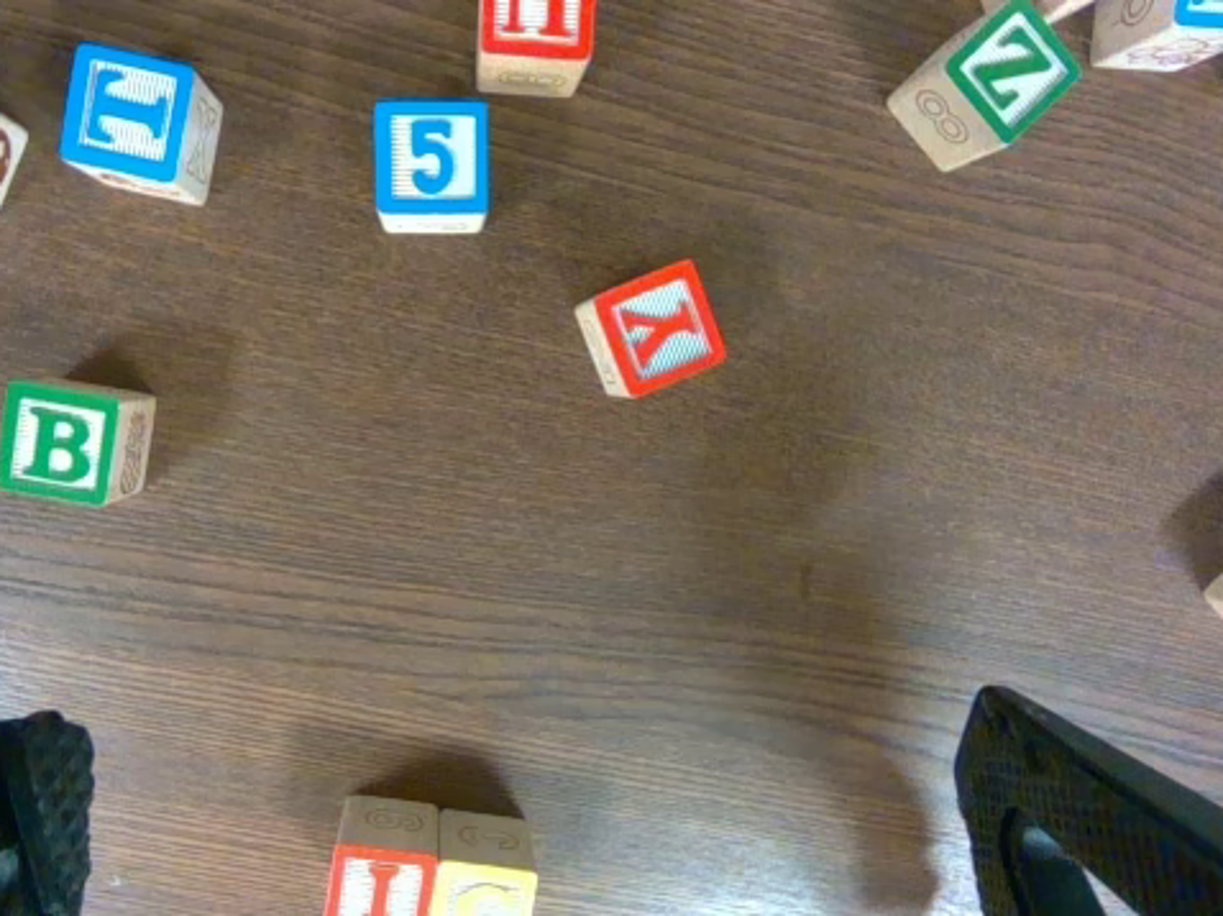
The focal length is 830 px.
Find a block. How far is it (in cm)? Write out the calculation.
Position in the image: (651, 328)
Edge pixels: (630, 279), (672, 384)
Span in pixels = √((672 - 630)² + (384 - 279)²) = 113 px
Actual span ≈ 3.1 cm
Depth = focal length · actual span / span in pixels = 830 · 3.1 / 113 = 22.8 cm
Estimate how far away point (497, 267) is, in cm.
25.3
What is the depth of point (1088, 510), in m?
0.274
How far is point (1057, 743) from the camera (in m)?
0.075
